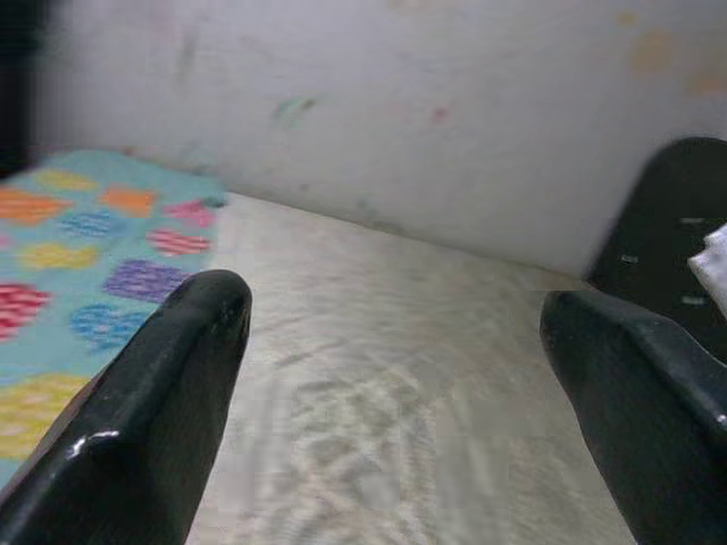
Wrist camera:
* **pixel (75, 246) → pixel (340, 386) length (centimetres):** 55.8
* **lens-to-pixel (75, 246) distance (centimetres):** 84.8
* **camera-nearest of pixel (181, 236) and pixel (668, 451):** pixel (668, 451)
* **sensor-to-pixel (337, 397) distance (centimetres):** 70.8
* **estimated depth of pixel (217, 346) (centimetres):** 8.0
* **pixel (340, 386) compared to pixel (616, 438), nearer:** pixel (616, 438)
